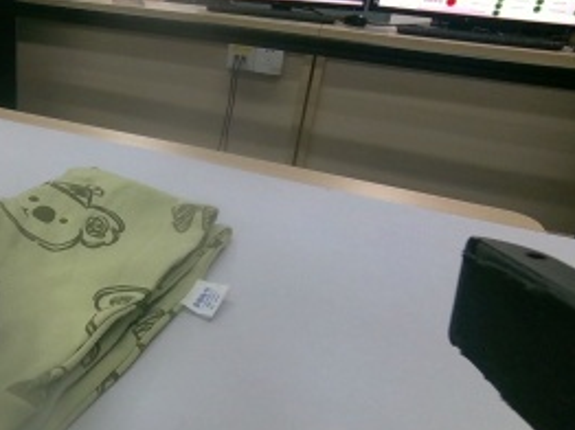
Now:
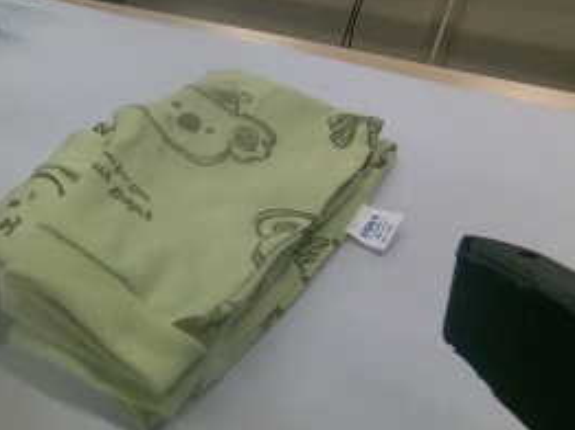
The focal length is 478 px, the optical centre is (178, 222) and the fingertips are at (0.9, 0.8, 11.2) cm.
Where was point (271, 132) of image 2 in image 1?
[119, 221]
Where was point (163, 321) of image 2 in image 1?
out of view
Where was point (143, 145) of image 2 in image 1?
out of view
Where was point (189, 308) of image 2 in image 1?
[23, 374]
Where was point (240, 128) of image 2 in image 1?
[91, 218]
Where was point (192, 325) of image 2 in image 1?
[22, 389]
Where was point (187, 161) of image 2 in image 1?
[39, 247]
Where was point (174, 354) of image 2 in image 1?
[4, 416]
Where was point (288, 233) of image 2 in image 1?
[122, 305]
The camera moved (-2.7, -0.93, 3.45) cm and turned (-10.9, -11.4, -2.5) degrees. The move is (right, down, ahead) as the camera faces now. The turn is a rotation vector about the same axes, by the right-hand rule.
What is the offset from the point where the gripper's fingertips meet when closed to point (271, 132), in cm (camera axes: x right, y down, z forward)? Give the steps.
In image 1: (119, 221)
Lens distortion: small
With the camera's turn undone = (119, 221) rotated by (10.9, 11.4, 2.5) degrees = (217, 128)
Parallax in x = 217 − 271 = -54 px
Pixels from centre = 217 − 178 = 39 px
Depth = (focal length × move right − pixels from centre × move ahead) ÷ parallax = (478 × (-2.7) − 39 × 3.45) ÷ (-54) = (-1290.6 − 134.55) ÷ (-54) = -1425.15 ÷ (-54) = 26.4 cm
Right of the camera = (x − centre x) × depth ÷ focal length = (271 − 178) × 26.4 ÷ 478 = 5.1 cm
Down from the camera = (y − centre y) × depth ÷ focal length = (132 − 222) × 26.4 ÷ 478 = -5.0 cm
From the fingertips = (right, down, depth) − fingertips = (5.1, -5.0, 26.4) − (0.9, 0.8, 11.2) = (4.2, -5.8, 15.2) cm
Between the fingers? no
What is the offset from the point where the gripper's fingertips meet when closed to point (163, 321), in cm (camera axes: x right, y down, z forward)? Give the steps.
In image 1: out of view, so can't triangulate
Depth by eye ≈ 15.6 cm
Right of the camera = (x − centre x) × depth ÷ focal length = (163 − 178) × 15.6 ÷ 478 = -0.5 cm
Down from the camera = (y − centre y) × depth ÷ focal length = (321 − 222) × 15.6 ÷ 478 = 3.2 cm
From the fingertips = (right, down, depth) − fingertips = (-0.5, 3.2, 15.6) − (0.9, 0.8, 11.2) = (-1.4, 2.4, 4.4) cm
Between the fingers? no
